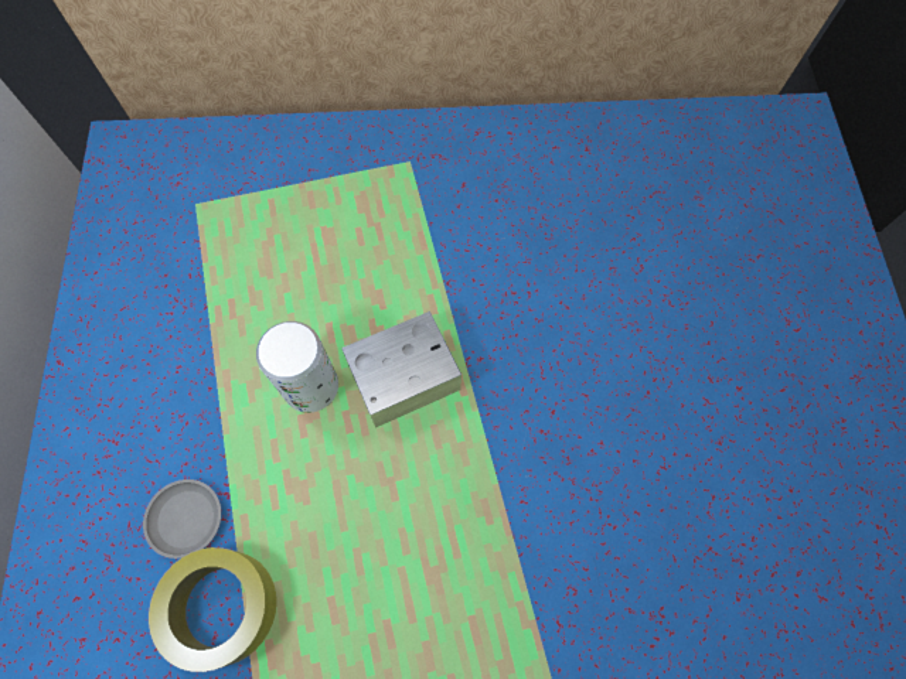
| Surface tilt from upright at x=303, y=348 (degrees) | 90 |
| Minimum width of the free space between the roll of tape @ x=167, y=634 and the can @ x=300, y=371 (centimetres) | 16 |
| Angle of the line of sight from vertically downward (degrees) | 22 |
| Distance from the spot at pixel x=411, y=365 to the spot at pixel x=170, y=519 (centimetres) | 31 |
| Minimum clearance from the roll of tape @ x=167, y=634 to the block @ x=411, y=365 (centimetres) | 19 |
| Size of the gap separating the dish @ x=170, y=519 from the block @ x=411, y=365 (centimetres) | 19 |
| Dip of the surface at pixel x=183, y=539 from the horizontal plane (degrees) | 1 |
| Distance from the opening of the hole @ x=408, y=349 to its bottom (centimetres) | 1 |
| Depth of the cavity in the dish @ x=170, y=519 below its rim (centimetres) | 1 |
